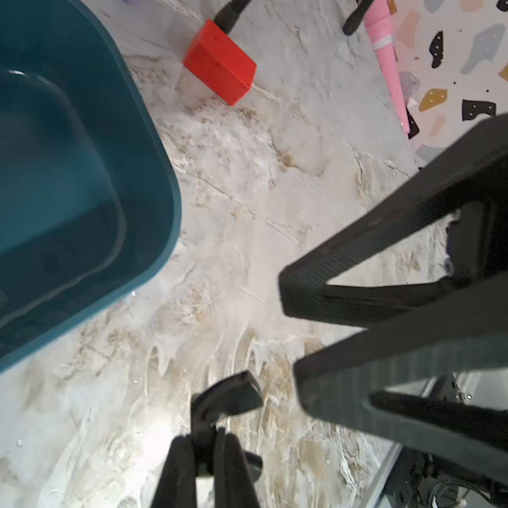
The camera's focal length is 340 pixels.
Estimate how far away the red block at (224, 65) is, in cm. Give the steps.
True size ≈ 5.9 cm
Endpoints: (193, 39), (250, 88)
Size in the image = √((250 − 193)² + (88 − 39)²) = 75 px
Depth = focal length × true size / size in the image = 340 × 5.9 / 75 = 26.7 cm
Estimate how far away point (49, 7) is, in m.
0.177
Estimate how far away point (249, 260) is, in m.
0.306
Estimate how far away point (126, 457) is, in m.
0.226
